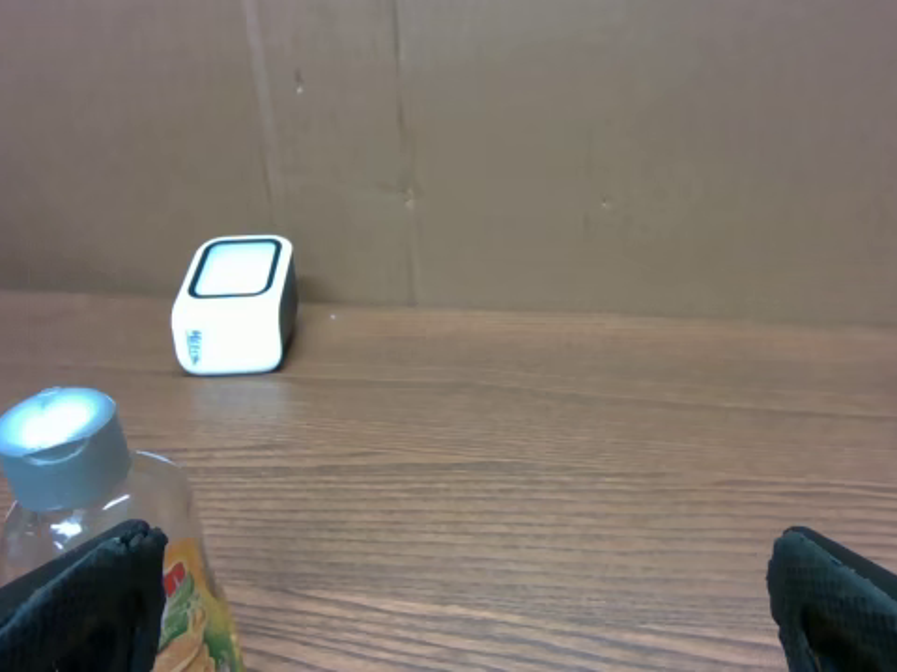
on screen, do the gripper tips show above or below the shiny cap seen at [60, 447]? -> The gripper tips appear below the shiny cap seen at [60, 447] in the picture.
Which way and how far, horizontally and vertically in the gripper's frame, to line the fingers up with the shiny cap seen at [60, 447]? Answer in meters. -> Move 0.122 meters left and 0.031 meters down.
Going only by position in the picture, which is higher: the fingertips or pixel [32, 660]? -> In the picture, the fingertips appear higher than pixel [32, 660].
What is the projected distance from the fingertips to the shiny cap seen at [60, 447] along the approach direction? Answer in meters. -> 0.071 meters ahead.
